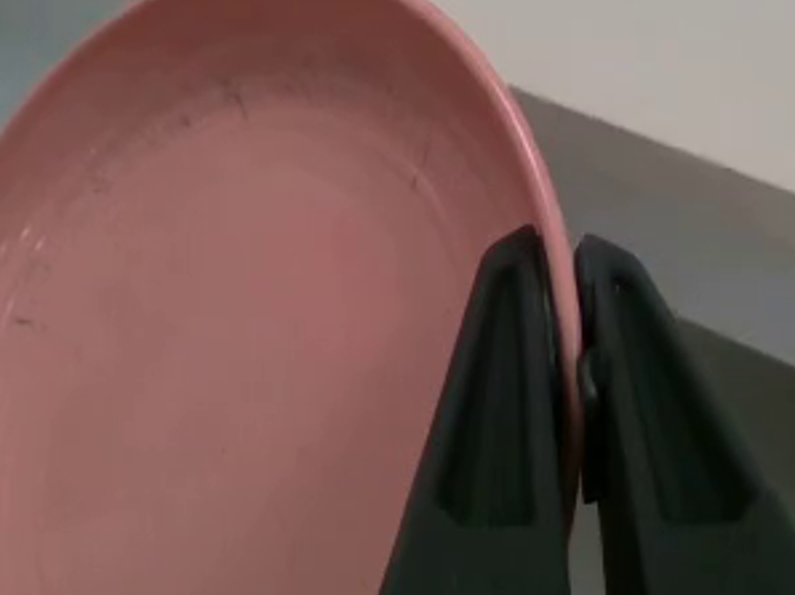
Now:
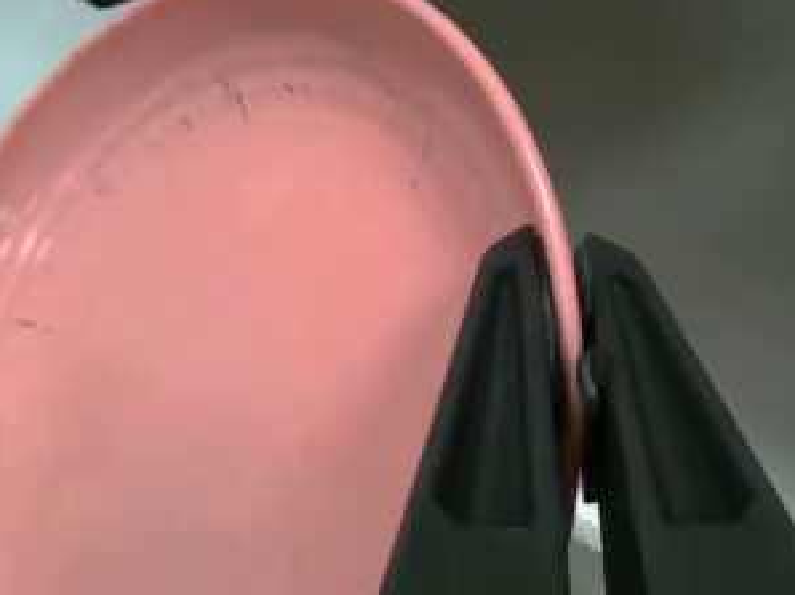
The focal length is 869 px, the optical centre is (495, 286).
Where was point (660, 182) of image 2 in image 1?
hidden
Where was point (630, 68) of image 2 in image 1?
hidden
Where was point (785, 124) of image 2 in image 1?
hidden
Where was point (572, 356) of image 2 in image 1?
on the gripper
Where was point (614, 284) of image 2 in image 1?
on the gripper
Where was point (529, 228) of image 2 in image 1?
on the gripper
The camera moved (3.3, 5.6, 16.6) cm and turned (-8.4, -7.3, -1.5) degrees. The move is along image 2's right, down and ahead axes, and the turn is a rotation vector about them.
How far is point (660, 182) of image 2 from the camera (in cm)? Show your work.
In image 1: hidden, so can't triangulate
Depth ~ 46.2 cm
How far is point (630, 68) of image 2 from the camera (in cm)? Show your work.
In image 1: hidden, so can't triangulate
Depth ~ 52.7 cm
